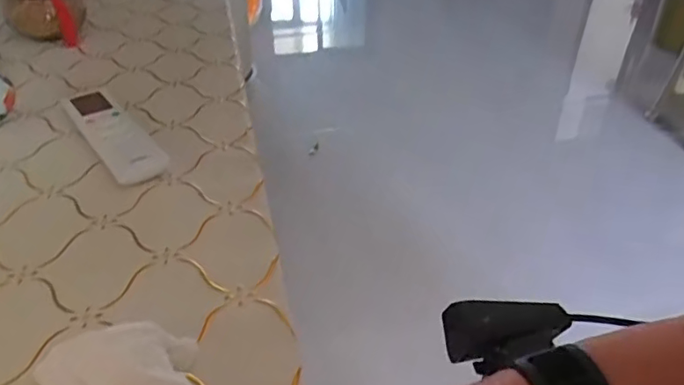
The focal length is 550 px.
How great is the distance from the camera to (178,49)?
0.734 meters

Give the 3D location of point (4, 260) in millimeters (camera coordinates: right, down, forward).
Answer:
(-253, 51, 415)

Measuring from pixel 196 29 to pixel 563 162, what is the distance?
1149 millimetres

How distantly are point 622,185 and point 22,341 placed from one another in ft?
5.139

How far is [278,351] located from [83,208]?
0.228 m

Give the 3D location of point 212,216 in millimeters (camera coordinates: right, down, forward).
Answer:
(-108, 20, 461)

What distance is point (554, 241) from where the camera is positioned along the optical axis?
167.3 centimetres

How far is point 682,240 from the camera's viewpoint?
1591 mm

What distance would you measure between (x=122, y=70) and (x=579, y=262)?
4.843 feet

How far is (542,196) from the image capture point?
161.2 cm

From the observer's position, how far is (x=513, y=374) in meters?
0.274

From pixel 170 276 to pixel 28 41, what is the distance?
19.89 inches

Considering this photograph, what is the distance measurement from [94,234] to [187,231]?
0.075 m

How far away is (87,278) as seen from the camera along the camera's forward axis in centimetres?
40.4

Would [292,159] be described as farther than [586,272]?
No

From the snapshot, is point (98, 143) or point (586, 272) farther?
point (586, 272)

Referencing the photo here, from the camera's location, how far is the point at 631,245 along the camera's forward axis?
1630 mm

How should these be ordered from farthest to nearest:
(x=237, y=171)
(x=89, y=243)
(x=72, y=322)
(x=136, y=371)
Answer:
(x=237, y=171) → (x=89, y=243) → (x=72, y=322) → (x=136, y=371)

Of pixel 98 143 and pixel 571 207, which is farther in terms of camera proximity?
pixel 571 207

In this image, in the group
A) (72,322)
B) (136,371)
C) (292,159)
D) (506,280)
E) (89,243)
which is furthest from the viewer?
(506,280)

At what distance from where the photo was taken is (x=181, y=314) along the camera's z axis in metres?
0.374

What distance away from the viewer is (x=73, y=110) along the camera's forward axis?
1.853 ft

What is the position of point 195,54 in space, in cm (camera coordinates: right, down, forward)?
(-19.0, -17.9, 71.9)
